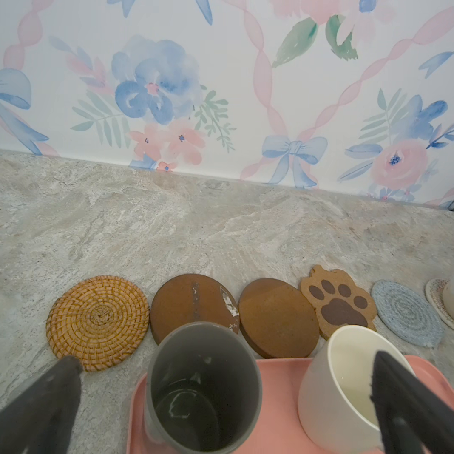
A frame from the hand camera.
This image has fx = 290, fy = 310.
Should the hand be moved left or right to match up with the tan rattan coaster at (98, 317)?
left

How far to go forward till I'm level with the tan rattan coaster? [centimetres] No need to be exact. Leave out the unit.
18

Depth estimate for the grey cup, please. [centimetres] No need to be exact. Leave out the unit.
28

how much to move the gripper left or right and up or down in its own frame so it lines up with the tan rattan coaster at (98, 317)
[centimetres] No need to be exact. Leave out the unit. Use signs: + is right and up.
-14, -16

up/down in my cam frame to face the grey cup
down

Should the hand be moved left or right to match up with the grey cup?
left

